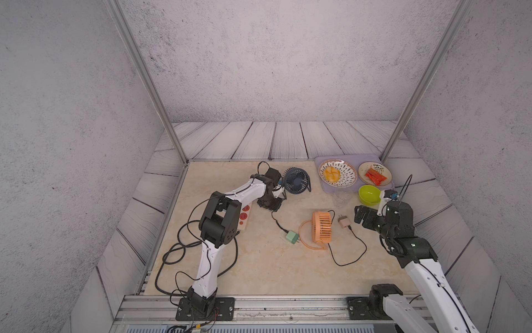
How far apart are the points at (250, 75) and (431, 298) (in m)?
0.942
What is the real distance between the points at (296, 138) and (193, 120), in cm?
54.8
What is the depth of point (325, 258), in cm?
86.9
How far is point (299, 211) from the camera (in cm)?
101.3
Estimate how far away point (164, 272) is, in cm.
83.8
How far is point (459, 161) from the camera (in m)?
0.757
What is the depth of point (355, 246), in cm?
90.1
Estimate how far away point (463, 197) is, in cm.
74.7
